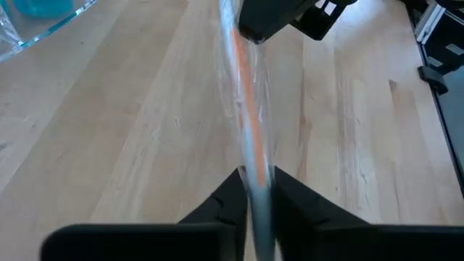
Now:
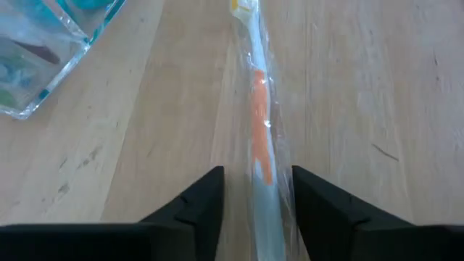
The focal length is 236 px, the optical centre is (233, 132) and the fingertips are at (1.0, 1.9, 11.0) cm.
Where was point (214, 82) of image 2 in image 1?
[131, 114]
